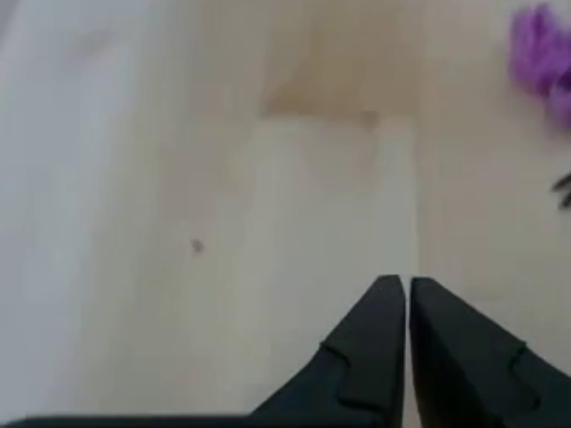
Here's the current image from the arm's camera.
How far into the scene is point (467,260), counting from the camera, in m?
I'd say 0.123 m.
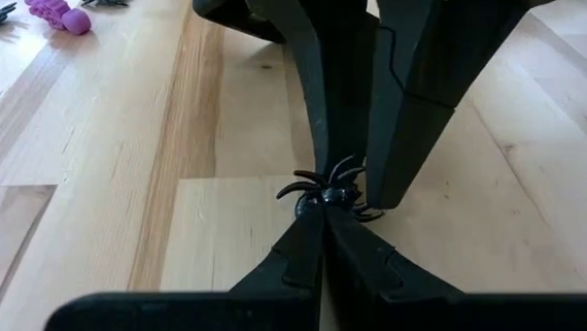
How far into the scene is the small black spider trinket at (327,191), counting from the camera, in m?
I'd say 0.114 m.
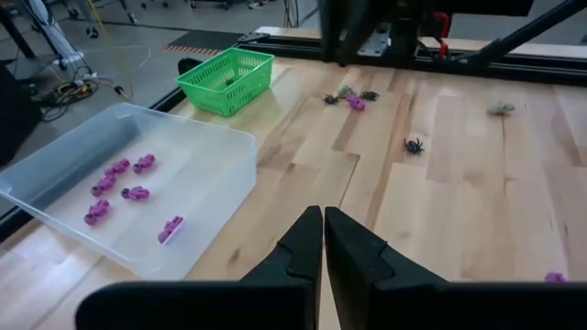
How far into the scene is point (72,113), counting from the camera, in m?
I'd say 2.296 m.
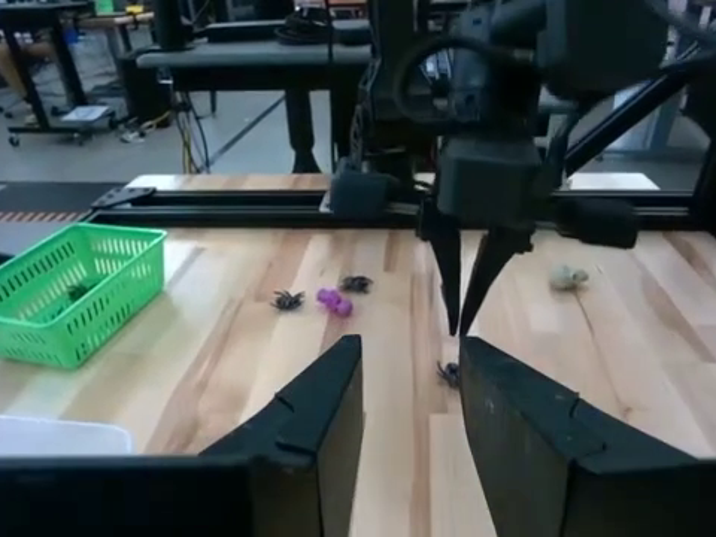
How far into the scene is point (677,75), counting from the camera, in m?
I'd say 0.455 m.
